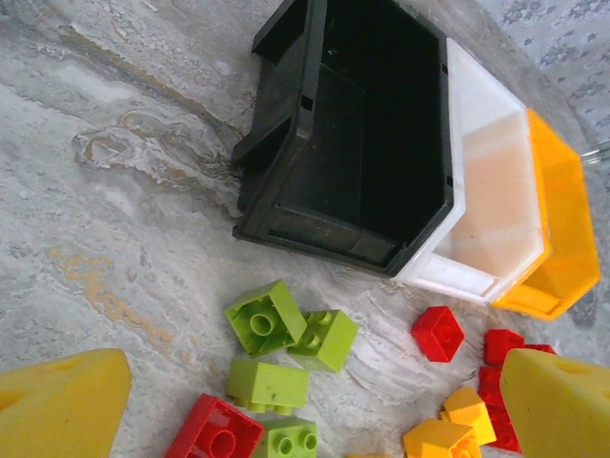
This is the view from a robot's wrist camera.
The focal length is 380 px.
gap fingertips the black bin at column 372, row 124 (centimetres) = 25
